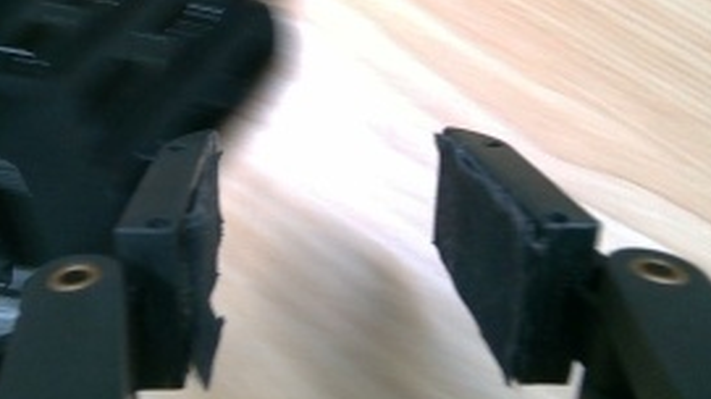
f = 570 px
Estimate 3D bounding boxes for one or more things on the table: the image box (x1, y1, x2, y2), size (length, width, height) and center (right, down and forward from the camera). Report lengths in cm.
1. black plastic object: [436, 129, 598, 383], [4.5, 1.2, 4.7], [2.4, 0.8, 10.8] cm

